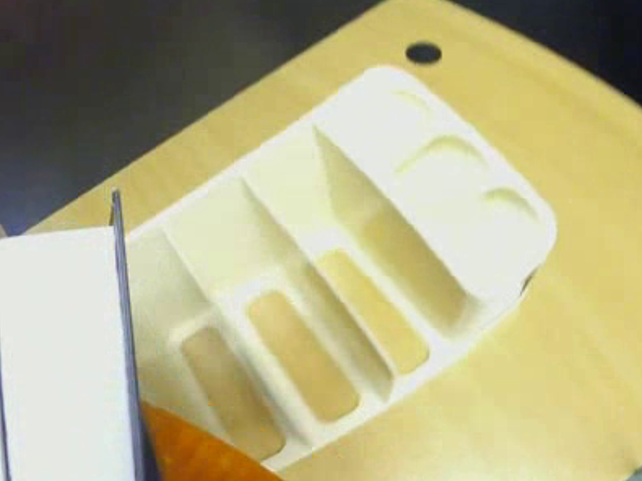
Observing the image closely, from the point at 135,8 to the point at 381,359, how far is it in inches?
19.40

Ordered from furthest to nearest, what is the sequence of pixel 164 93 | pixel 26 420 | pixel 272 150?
pixel 164 93, pixel 272 150, pixel 26 420

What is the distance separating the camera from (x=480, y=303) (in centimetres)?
40.3

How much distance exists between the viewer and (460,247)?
409mm

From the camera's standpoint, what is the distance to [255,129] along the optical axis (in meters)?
0.703

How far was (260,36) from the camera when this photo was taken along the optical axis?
0.662 meters

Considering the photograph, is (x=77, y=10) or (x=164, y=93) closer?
(x=77, y=10)

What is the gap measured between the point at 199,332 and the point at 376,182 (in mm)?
260

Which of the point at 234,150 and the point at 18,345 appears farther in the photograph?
the point at 234,150

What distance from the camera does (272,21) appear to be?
65.4cm

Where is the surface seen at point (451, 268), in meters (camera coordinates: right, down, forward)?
(0.106, 0.026, 0.405)

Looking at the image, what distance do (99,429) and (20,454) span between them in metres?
0.020

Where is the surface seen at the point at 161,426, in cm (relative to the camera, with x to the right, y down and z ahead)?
(-3.6, 5.4, 12.2)

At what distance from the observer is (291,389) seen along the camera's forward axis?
49.6cm

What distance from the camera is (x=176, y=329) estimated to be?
53.3 cm

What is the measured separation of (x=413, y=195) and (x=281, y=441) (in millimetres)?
272

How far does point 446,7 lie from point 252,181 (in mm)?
551

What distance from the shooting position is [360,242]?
56.4 centimetres

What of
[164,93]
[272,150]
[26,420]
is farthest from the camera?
[164,93]

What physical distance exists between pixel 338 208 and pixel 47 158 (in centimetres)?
37.8

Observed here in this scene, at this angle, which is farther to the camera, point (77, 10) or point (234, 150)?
point (234, 150)

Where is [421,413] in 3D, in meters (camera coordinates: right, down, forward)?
(0.111, 0.176, 0.466)

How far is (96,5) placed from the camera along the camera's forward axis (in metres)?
0.472
